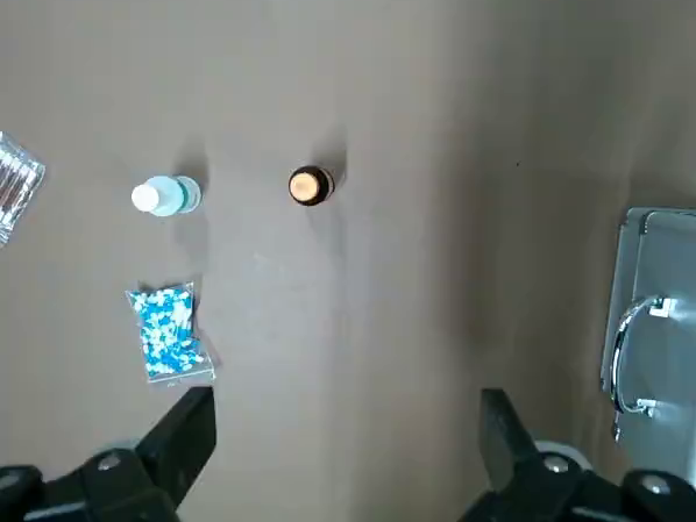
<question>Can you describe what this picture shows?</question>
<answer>Two small bottles, a clear packet with blue and white contents, a shiny silver item and a grey object with a handle sit on a plain greyish surface, with black gripper parts at the bottom edge.</answer>
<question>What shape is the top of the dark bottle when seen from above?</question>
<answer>The top of the dark bottle is round.</answer>
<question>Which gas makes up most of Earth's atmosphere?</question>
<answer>Nitrogen</answer>
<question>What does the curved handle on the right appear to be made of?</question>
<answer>Shiny metal</answer>
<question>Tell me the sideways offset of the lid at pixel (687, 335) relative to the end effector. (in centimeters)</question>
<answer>right 25.8 cm</answer>
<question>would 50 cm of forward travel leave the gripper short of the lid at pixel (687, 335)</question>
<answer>no</answer>
